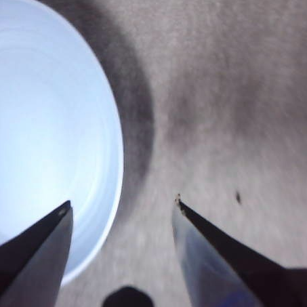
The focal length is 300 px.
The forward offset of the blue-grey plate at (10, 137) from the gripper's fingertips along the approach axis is 121 mm.
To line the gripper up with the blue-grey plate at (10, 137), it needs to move 88 mm to the left.
